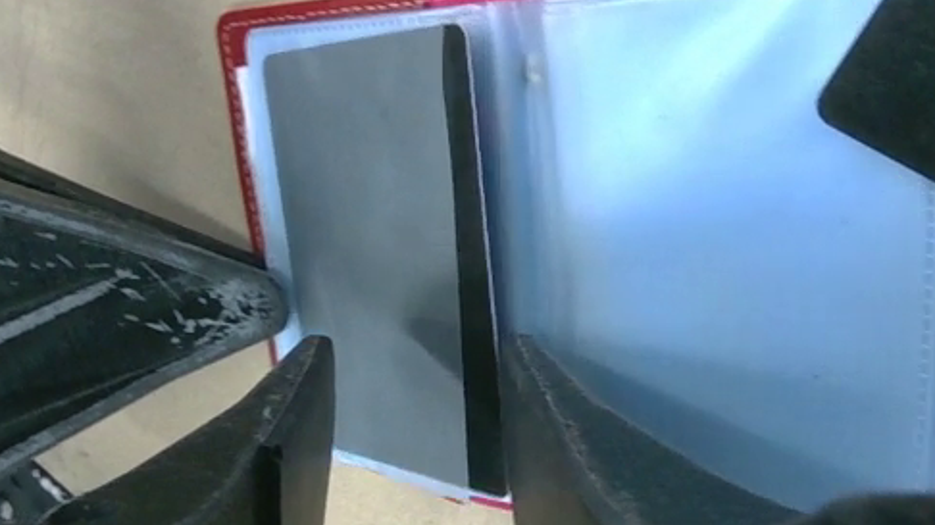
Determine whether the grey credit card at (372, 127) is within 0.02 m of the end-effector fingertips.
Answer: No.
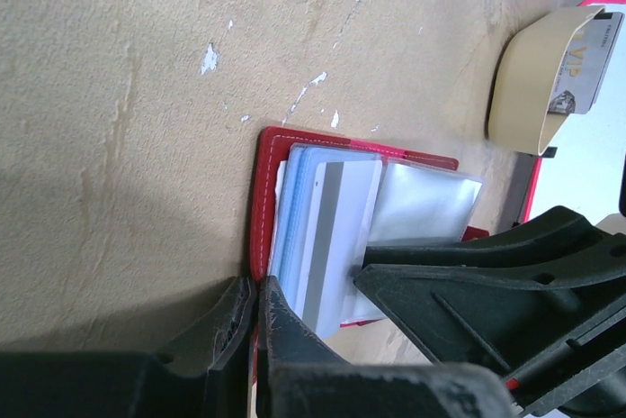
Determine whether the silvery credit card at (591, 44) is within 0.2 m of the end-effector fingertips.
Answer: No.
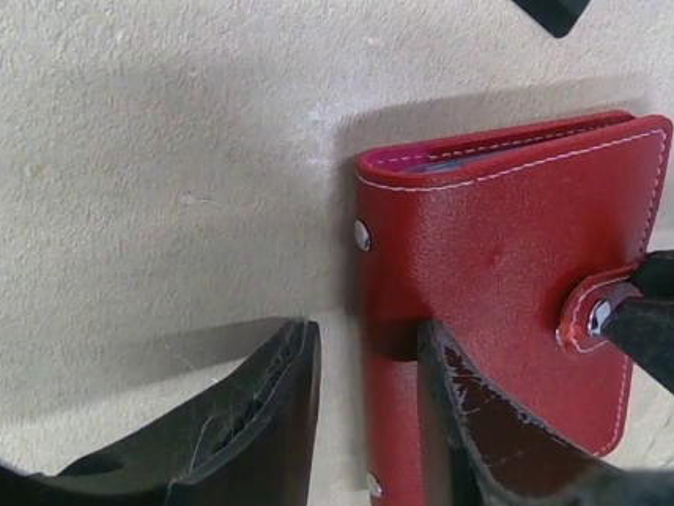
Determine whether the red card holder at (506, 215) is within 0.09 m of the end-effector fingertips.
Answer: Yes.
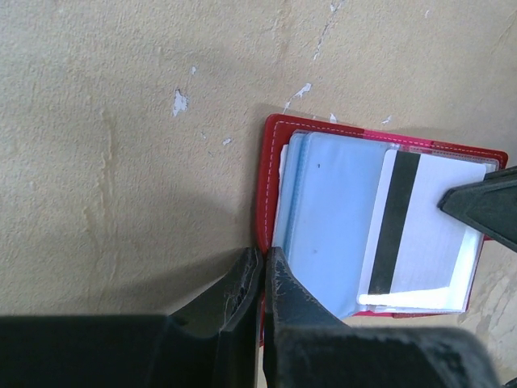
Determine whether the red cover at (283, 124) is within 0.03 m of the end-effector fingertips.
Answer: No.
